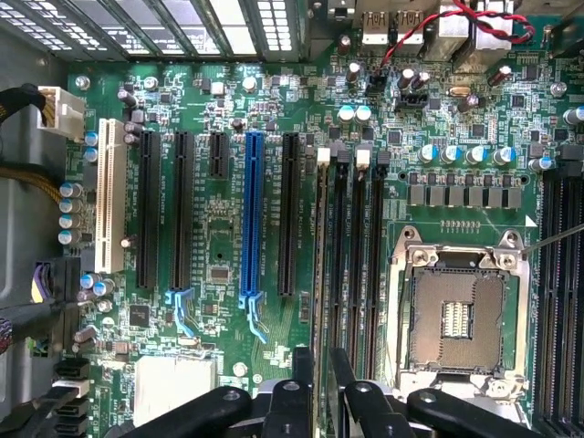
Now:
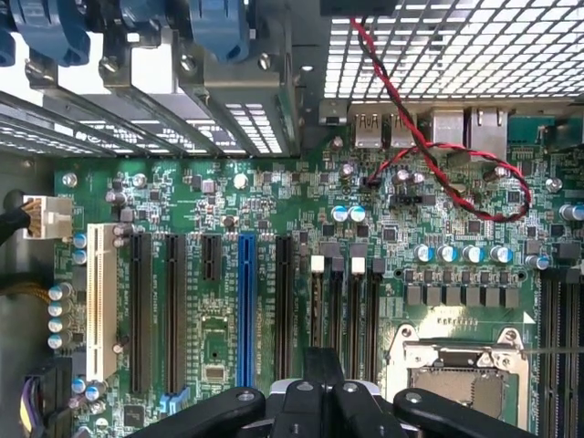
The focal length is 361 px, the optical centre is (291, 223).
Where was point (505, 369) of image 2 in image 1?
[507, 269]
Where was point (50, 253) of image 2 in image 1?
[62, 156]
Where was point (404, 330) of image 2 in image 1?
[407, 232]
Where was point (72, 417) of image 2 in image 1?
[80, 315]
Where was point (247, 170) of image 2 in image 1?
[256, 73]
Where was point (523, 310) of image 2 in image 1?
[525, 213]
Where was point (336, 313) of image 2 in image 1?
[340, 213]
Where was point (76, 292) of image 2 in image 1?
[86, 192]
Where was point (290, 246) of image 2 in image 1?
[297, 144]
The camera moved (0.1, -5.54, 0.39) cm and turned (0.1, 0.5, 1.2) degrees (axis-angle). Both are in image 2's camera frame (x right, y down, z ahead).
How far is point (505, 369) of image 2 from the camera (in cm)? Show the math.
In image 1: (507, 269)
Lens distortion: small
Corrected for the turn = (507, 269) rotated by (-0.1, -0.5, -1.2) degrees = (504, 265)
Shift in y = 265 - 369 = -104 px
Pixels from centre = 265 - 223 = 42 px
Depth = (focal length * move down - pixels from centre * move ahead) / shift = (361 * (-5.54) - 42 * 0.39) / (-104) = (-1999.94 - 16.38) / (-104) = -2016.32 / (-104) = 19.4 cm
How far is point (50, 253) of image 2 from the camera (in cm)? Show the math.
In image 1: (62, 156)
Lens distortion: small
Corrected for the turn = (62, 156) rotated by (-0.1, -0.5, -1.2) degrees = (56, 161)
Shift in y = 161 - 253 = -92 px
Pixels from centre = 161 - 223 = -62 px
Depth = (focal length * move down - pixels from centre * move ahead) / shift = (361 * (-5.54) - (-62) * 0.39) / (-92) = (-1999.94 - (-24.18)) / (-92) = -1975.76 / (-92) = 21.5 cm
